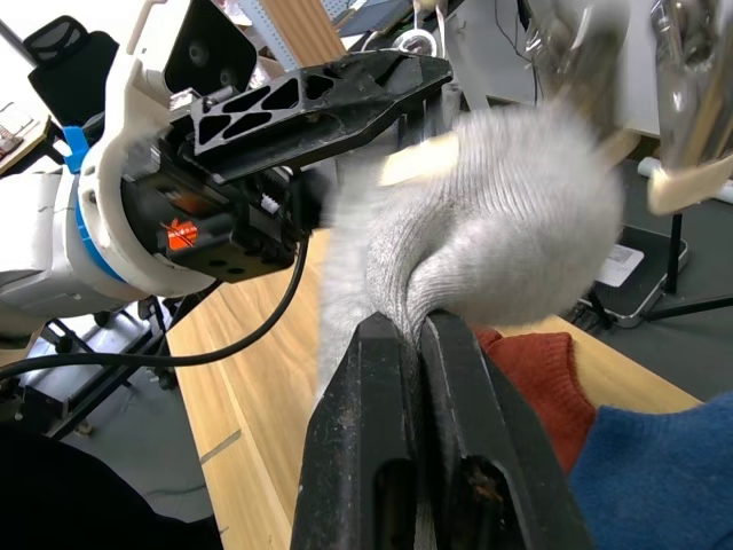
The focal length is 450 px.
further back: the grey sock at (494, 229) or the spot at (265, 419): the spot at (265, 419)
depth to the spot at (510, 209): 9.6 cm
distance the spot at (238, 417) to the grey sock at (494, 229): 34.7 cm
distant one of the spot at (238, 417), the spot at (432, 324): the spot at (238, 417)
